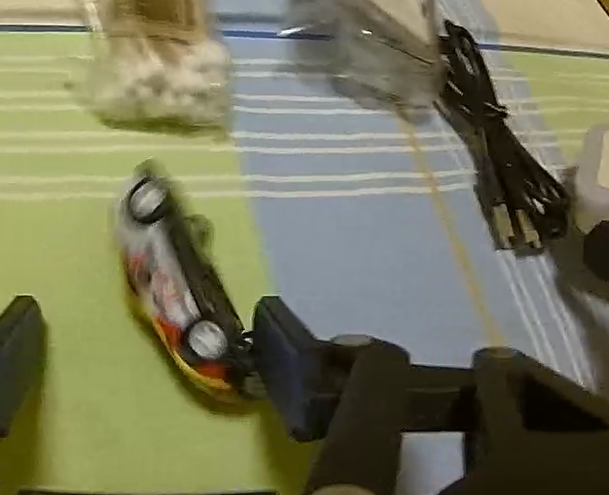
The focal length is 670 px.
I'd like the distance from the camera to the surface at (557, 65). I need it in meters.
The depth is 0.309 meters.
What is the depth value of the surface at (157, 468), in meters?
That's 0.158 meters.
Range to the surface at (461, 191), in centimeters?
24.2 centimeters.
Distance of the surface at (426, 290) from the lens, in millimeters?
214 millimeters, roughly.
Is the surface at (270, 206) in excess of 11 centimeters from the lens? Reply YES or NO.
YES
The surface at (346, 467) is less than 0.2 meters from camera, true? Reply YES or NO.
YES
